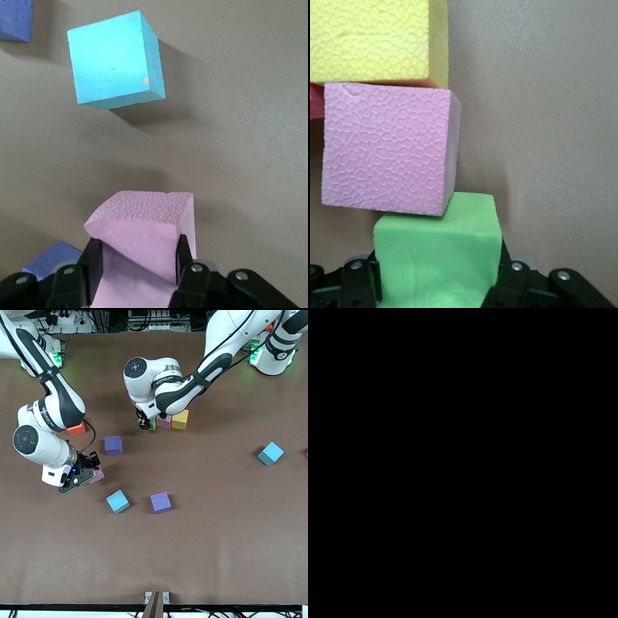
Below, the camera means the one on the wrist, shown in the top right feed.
[INFO] more distant of the green block at column 439, row 257 / the surface at column 479, row 95: the surface at column 479, row 95
[INFO] camera depth of the surface at column 348, row 280: 9.8 cm
[INFO] camera-to-surface at column 432, row 98 distance: 11.4 cm
